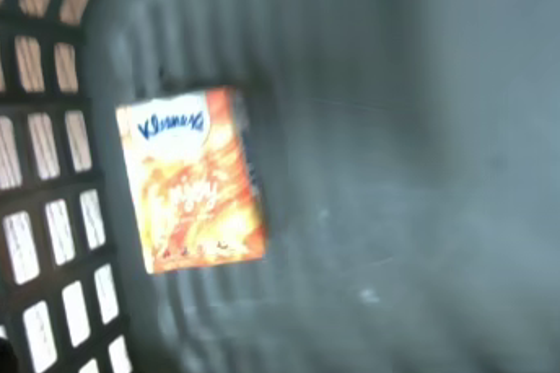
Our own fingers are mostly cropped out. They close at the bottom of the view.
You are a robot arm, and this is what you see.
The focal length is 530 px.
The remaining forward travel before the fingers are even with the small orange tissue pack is 13.7 cm.
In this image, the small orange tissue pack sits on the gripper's left.
